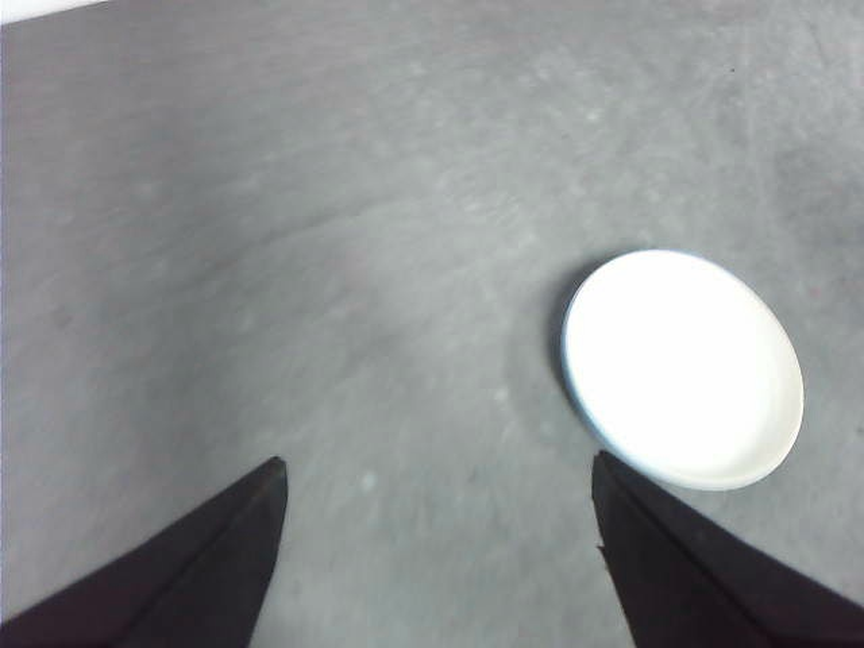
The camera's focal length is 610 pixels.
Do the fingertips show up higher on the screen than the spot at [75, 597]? Yes.
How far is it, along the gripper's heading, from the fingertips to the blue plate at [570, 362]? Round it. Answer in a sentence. Only counting the approach direction, the blue plate at [570, 362] is forward of the fingertip plane by 34 centimeters.
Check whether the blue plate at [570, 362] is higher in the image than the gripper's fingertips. Yes.
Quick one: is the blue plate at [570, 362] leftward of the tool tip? no
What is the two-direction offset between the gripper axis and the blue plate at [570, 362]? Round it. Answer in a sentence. To line the gripper up with the blue plate at [570, 362] in its own frame, it should move 10 centimeters to the right and 13 centimeters down.
